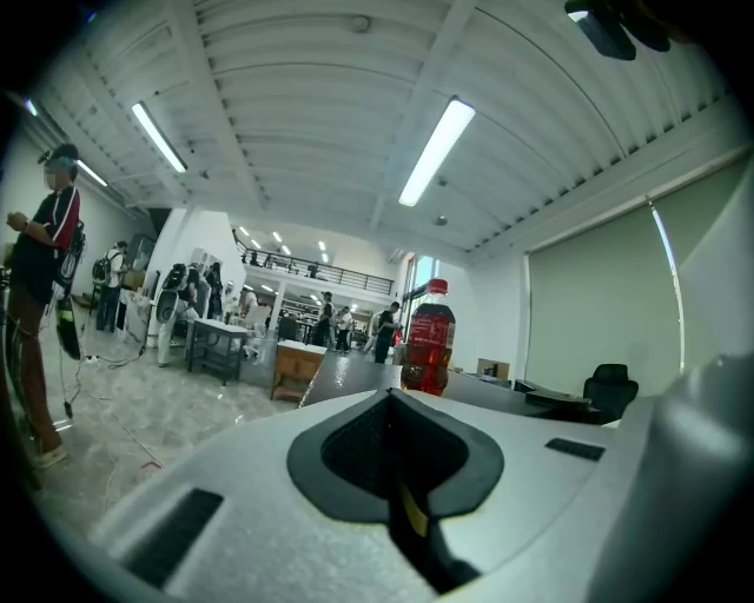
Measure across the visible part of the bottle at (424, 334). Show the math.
Real span ≈ 5.6 cm
Opposite edges: (409, 332), (452, 339)
Apparent span = sqrt((452 - 409)^2 + (339 - 332)^2) = 44 px
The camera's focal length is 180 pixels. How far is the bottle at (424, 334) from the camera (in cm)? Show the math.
Distance from the camera = focal length * real span / apparent span = 180 * 5.6 / 44 = 22.9 cm
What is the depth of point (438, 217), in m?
1.86
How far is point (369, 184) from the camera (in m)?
2.00
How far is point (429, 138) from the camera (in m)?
1.05
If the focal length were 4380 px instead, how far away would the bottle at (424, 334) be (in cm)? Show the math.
Distance from the camera = focal length * real span / apparent span = 4380 * 5.6 / 44 = 557.5 cm
